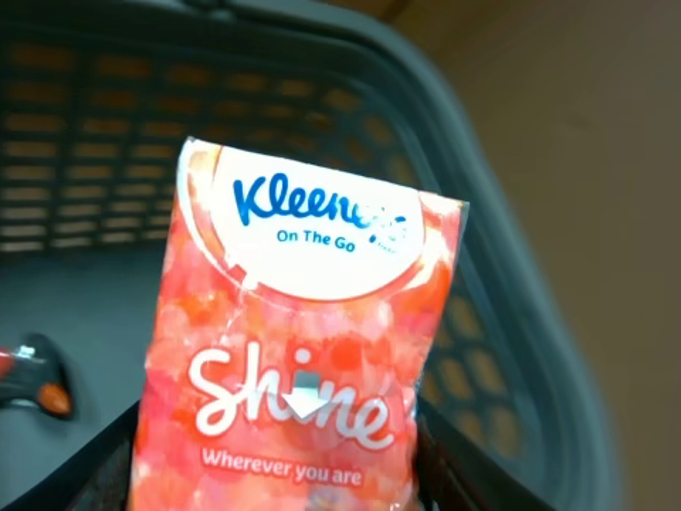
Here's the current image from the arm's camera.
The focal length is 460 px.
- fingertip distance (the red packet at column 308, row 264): 0.038 m.
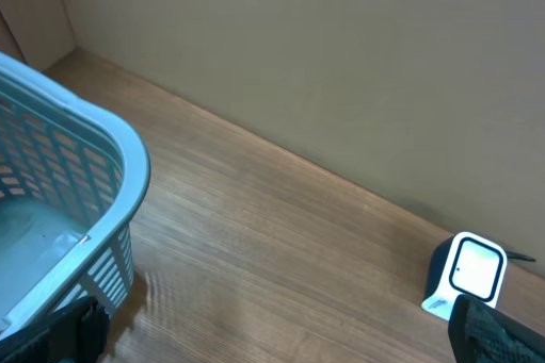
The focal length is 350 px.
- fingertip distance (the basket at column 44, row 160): 0.387 m.
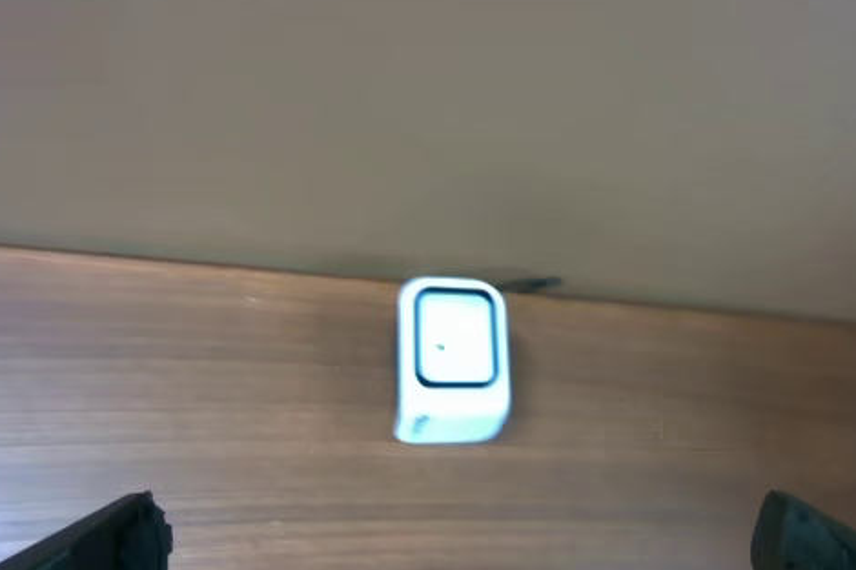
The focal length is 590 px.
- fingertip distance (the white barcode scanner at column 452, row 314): 0.398 m.
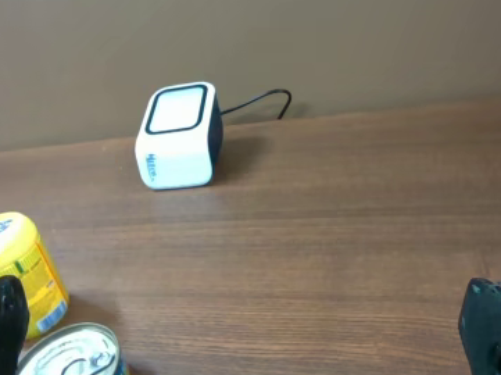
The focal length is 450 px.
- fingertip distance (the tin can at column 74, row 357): 0.255 m.
